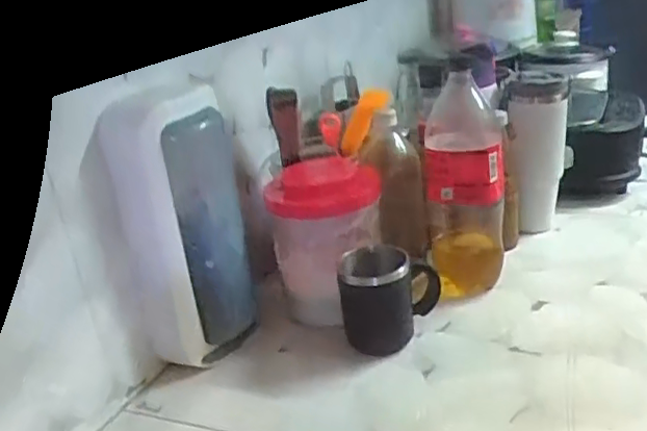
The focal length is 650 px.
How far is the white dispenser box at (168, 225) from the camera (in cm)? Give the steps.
Edge pixels: (151, 87), (221, 359)
Actual size ≈ 32.8 cm
Size in the image = √((221 - 151)² + (359 - 87)²) = 281 px
Depth = focal length × actual size / size in the image = 650 × 32.8 / 281 = 75.9 cm
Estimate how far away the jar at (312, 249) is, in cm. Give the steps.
Edge pixels: (321, 157), (321, 326)
Actual size ≈ 22.0 cm
Size in the image = 326 - 157 = 169 px
Depth = focal length × actual size / size in the image = 650 × 22.0 / 169 = 84.6 cm
